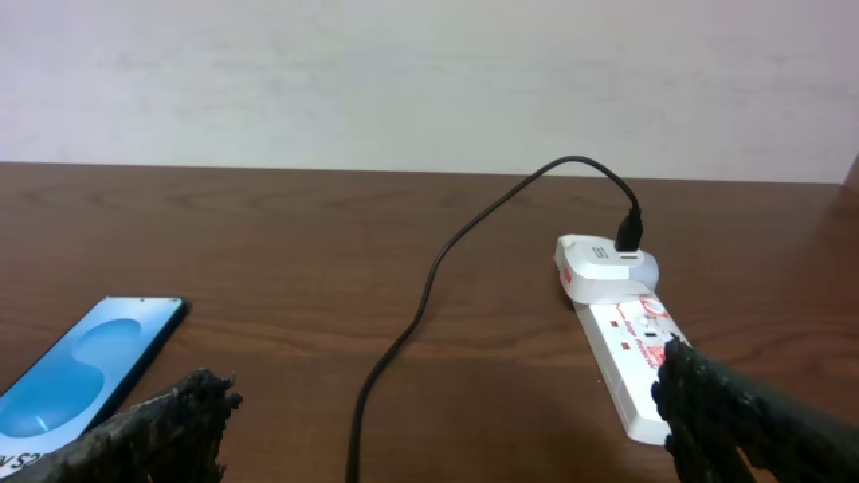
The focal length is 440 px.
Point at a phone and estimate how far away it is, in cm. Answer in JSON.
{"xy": [67, 395], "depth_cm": 27.8}
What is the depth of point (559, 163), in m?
0.585
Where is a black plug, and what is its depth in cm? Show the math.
Location: (631, 228)
Endpoints: (624, 252), (636, 209)
Apparent size = sqrt((636 - 624)**2 + (252 - 209)**2) = 45 px
True size ~ 3.4 cm
Distance from the camera = focal length * true size / apparent size = 440 * 3.4 / 45 = 33.2 cm
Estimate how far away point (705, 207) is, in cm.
53.6
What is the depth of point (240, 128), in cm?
59.1
